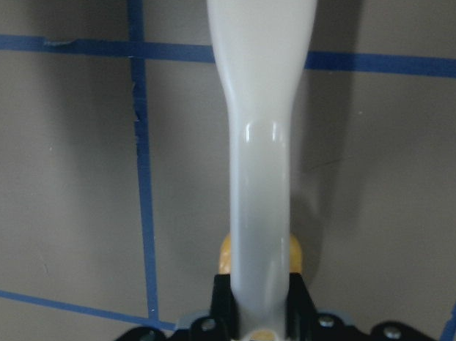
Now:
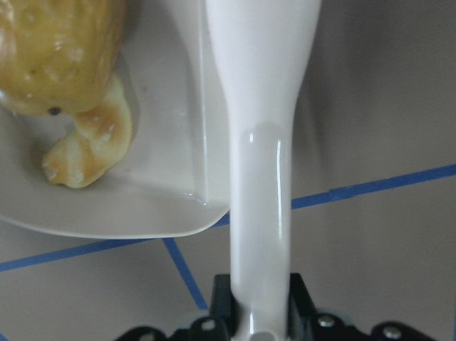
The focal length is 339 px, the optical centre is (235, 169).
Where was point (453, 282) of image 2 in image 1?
out of view
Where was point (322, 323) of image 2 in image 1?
on the gripper
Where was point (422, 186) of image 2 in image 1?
out of view
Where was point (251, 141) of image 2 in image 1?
moved
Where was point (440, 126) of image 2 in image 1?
hidden
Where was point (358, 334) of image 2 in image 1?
on the gripper
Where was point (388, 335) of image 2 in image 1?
on the gripper
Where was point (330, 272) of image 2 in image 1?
out of view
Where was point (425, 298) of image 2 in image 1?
out of view
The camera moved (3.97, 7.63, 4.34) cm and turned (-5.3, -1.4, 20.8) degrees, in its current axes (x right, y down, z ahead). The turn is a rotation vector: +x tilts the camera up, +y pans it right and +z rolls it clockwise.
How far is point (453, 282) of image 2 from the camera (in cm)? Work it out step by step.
In image 1: out of view, so can't triangulate
Estimated depth ~ 30.3 cm
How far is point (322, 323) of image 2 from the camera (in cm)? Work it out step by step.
In image 1: it moves with the camera, so can't triangulate
Estimated depth ~ 11.2 cm
